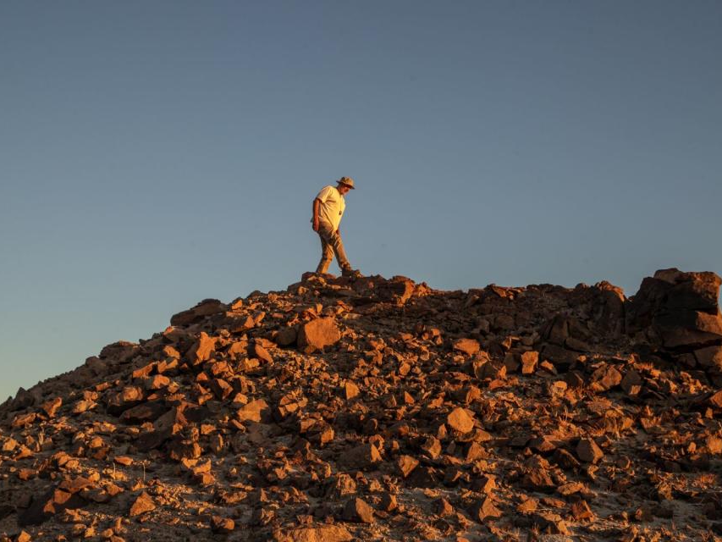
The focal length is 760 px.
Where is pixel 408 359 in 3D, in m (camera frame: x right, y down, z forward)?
(0.68, 1.27, 10.90)

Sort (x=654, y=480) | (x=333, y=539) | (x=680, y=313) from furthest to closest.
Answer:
1. (x=680, y=313)
2. (x=654, y=480)
3. (x=333, y=539)

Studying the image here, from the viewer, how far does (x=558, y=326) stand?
11.8 meters

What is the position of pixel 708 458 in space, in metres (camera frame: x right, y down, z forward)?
(3.96, 2.14, 8.69)

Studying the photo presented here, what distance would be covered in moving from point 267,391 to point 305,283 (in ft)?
12.7

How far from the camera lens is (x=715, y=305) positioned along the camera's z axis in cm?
1138

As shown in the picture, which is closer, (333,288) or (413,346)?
(413,346)

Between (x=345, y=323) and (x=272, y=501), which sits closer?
(x=272, y=501)

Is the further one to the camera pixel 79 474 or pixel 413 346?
pixel 413 346

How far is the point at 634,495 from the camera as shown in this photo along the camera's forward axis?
800 cm

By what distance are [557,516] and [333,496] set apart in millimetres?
2213

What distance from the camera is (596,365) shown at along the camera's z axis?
35.5 ft

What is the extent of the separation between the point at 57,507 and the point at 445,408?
4.50 metres

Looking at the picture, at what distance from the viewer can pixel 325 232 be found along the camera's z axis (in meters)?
14.0

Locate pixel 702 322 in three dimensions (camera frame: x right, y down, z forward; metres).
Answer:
(5.04, 0.76, 11.21)

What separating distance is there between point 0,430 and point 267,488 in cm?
408

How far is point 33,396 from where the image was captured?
1098 cm

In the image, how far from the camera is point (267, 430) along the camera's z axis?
9.25 m

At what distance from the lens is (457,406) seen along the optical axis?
9.28 m

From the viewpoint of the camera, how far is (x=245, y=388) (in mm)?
10043

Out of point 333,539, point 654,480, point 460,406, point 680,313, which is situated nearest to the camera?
point 333,539

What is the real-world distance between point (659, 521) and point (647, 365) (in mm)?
3955

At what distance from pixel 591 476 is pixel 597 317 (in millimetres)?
4605
